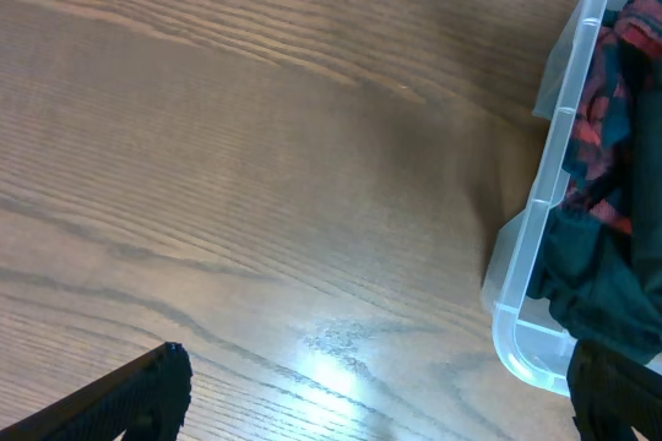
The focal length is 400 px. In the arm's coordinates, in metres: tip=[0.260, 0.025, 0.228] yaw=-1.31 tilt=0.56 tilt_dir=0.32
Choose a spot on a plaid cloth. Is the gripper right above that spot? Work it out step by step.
Plaid cloth: pixel (595, 110)
Going straight down, the gripper lands at: (380, 292)
Offset right in the image ~ 0.122 m
Offset up in the image ~ 0.110 m
Image right, in the arm's axes = (cos(yaw), sin(yaw)) = (cos(-1.31), sin(-1.31)) = (0.258, -0.966)
Image up, in the arm's axes = (-sin(yaw), cos(yaw)) = (0.966, 0.258)
Move = offset right * image right + offset up * image up = 0.122 * (0.258, -0.966) + 0.110 * (0.966, 0.258) = (0.138, -0.089) m
Goal = tip + move = (0.260, 0.025) + (0.138, -0.089) = (0.398, -0.064) m
Length of the move = sqrt(0.138**2 + (-0.089)**2) = 0.164 m
Lined up (within 0.02 m)? 0.164 >= 0.02, so no
